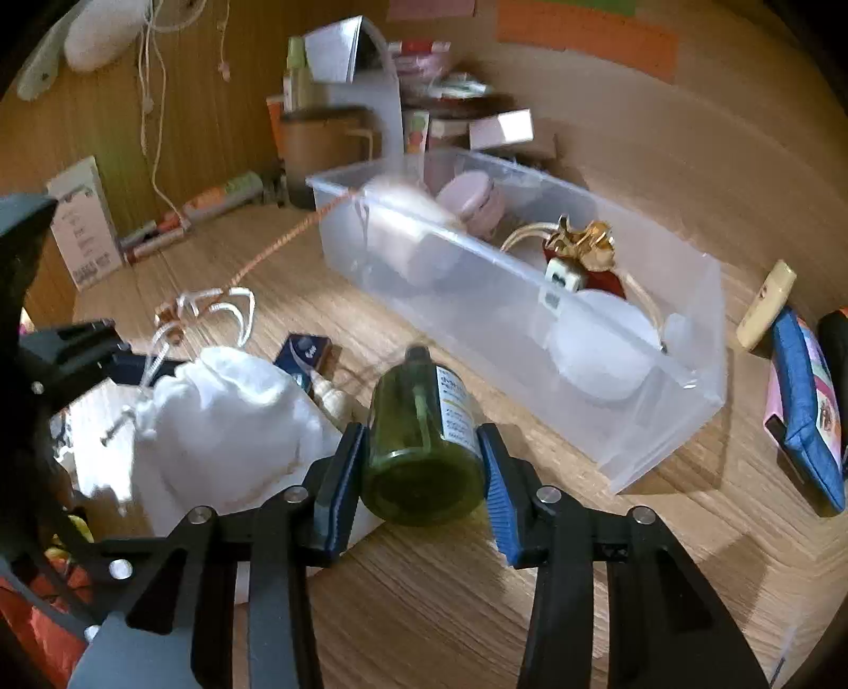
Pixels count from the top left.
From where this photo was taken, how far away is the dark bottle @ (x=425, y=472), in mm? Approximately 89 millimeters.
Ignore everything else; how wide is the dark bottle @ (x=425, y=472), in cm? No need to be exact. It measures about 3 centimeters.
